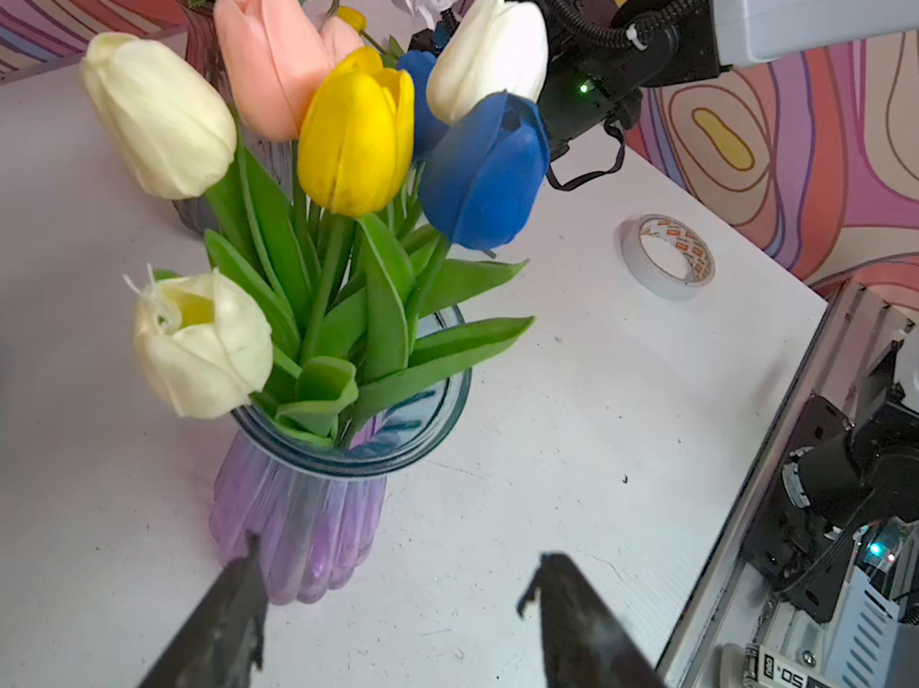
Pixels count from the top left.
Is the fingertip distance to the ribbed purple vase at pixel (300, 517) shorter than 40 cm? yes
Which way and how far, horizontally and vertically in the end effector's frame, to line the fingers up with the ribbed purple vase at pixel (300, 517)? left: 4.6 cm, down: 13.7 cm
